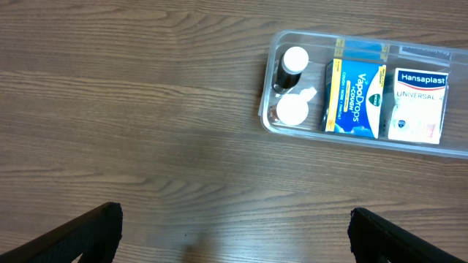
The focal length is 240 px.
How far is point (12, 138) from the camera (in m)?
0.410
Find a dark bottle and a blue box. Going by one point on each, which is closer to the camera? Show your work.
Dark bottle: at (293, 63), depth ≈ 28.2 cm
Blue box: at (355, 80), depth ≈ 35.9 cm
Depths: 28.2 < 35.9
Closer to the camera: dark bottle
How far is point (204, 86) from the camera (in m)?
0.401
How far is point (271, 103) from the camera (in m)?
0.393
